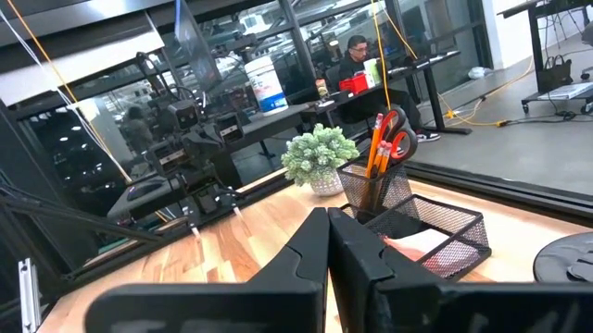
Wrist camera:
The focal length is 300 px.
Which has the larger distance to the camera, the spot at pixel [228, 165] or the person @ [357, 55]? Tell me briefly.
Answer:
That would be the person @ [357, 55].
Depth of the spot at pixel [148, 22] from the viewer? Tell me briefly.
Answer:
Maybe 3.24 meters.
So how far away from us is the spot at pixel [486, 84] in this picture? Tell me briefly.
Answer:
Roughly 4.16 meters.
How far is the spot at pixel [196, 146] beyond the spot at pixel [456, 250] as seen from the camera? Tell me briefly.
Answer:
Around 0.26 meters, I think.
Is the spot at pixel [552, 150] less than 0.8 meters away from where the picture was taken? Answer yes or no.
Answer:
no
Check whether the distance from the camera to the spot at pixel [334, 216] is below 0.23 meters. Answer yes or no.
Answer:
yes
